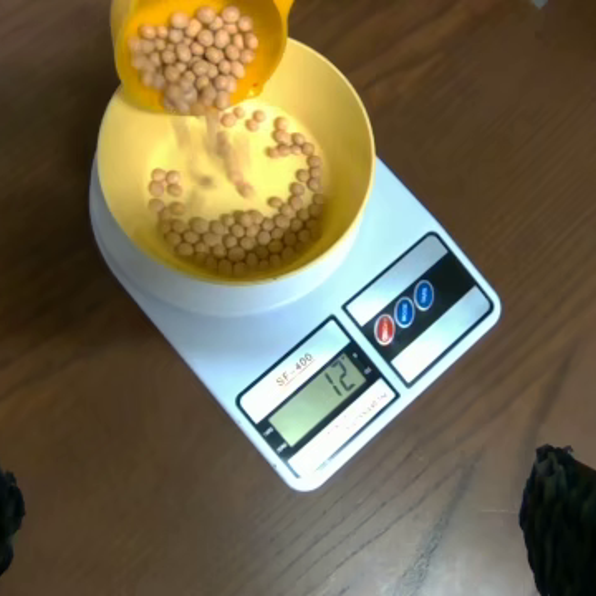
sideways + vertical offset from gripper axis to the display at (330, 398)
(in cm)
right by 2.9; down by 9.4
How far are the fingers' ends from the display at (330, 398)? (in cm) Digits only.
18.3
